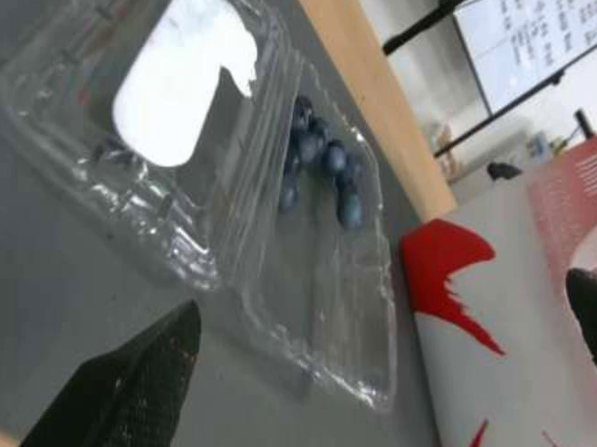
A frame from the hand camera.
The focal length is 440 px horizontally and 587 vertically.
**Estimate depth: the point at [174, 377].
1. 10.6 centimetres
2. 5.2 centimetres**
1.

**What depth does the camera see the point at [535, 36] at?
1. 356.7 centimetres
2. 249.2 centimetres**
2.

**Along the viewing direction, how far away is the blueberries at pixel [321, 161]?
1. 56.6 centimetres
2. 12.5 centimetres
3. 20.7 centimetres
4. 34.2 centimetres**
4.

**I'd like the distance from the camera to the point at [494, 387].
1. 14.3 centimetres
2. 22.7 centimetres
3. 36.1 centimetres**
3.

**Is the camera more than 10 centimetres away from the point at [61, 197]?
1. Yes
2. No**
1.

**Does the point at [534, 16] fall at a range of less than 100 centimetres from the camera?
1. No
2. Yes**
1.

